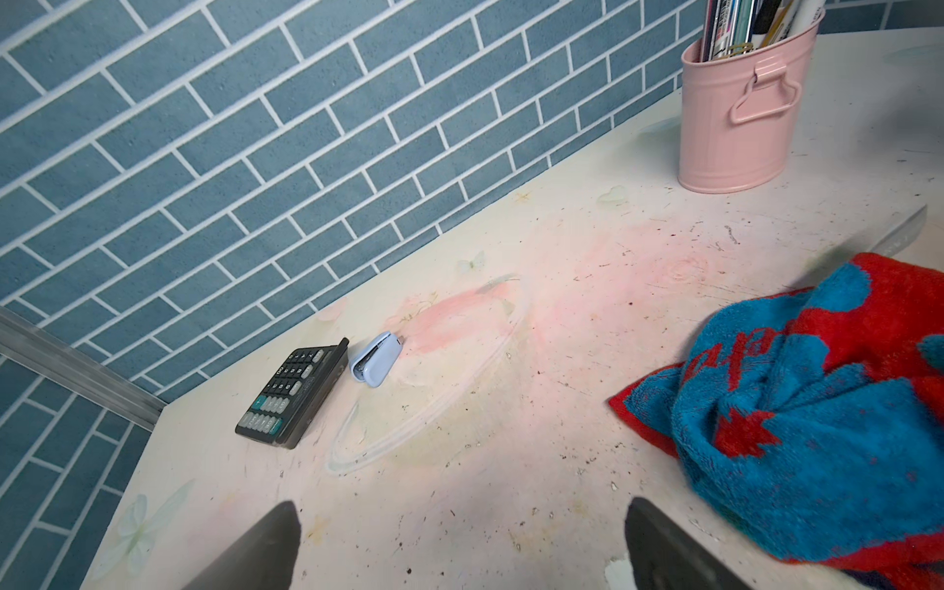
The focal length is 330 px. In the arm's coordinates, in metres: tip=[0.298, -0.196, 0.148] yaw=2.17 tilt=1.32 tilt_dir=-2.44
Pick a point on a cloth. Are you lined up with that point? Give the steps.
Cloth: at (798, 412)
Going straight down, the gripper lands: below the image
Offset right in the image: about 0.138 m
Offset up in the image: about 0.052 m
Image right, in the arm's axes = (cos(yaw), sin(yaw)) = (cos(2.17), sin(2.17)) = (-0.564, 0.826)
Image up, in the arm's axes = (-sin(yaw), cos(yaw)) = (-0.826, -0.564)
Move = offset right * image right + offset up * image up = 0.138 * (-0.564, 0.826) + 0.052 * (-0.826, -0.564) = (-0.121, 0.085) m
Target = tip + move = (0.298, -0.196) + (-0.121, 0.085) = (0.177, -0.111) m
Length of the move = sqrt((-0.121)^2 + 0.085^2) = 0.148 m
Lined up (within 0.02 m)? 0.148 >= 0.02, so no
